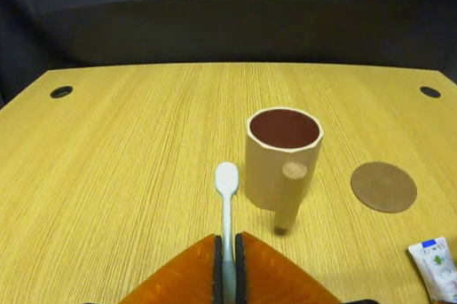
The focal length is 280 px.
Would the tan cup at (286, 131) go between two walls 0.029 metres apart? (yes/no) No.
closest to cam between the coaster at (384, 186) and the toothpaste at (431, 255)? The toothpaste is nearer.
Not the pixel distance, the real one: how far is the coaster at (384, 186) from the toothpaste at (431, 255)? Roughly 0.122 metres in a straight line.
